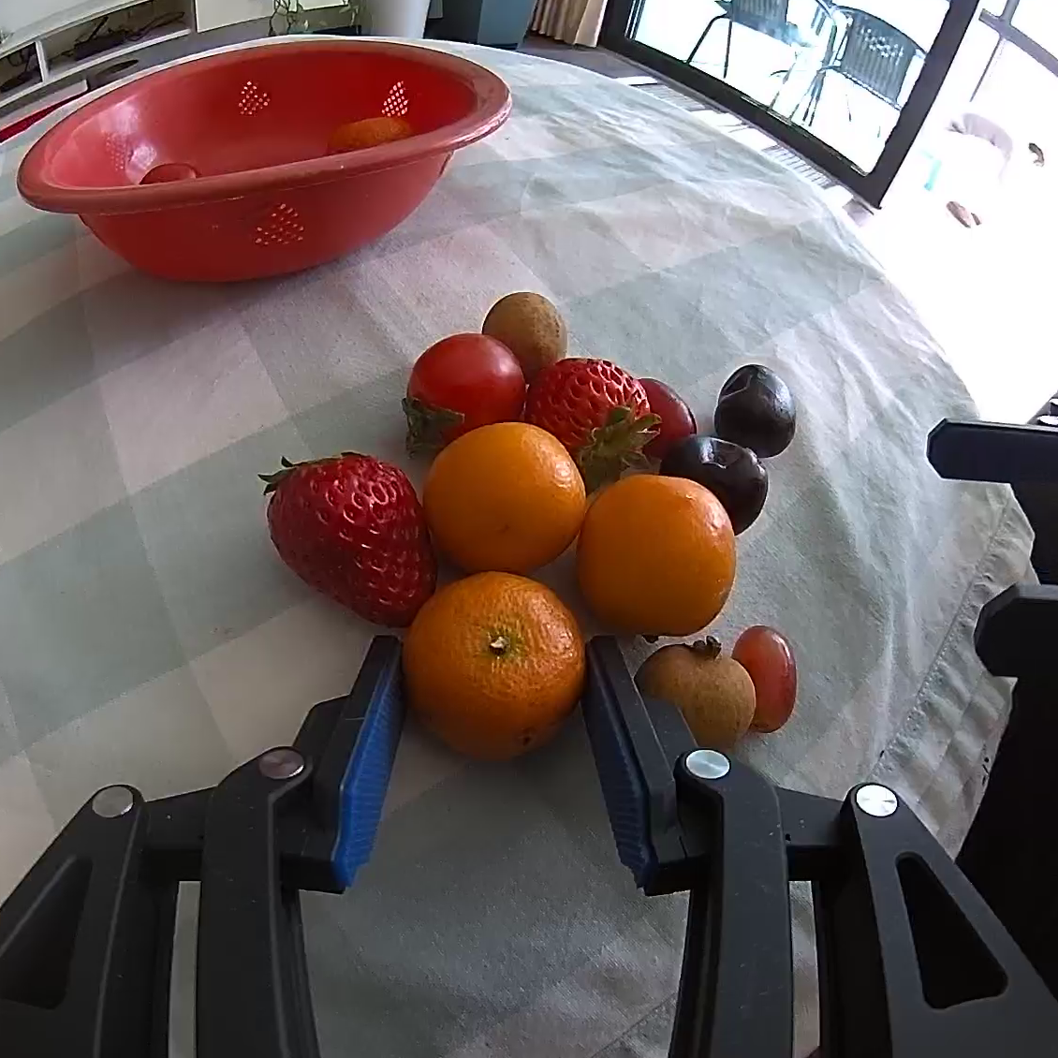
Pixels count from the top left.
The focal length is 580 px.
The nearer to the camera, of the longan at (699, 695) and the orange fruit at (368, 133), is the longan.
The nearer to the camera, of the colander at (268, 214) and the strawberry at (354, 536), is the strawberry.
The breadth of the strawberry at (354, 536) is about 3.4 cm.
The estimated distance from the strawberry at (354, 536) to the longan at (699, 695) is 7.9 cm.
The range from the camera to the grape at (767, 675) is 12.2 cm.
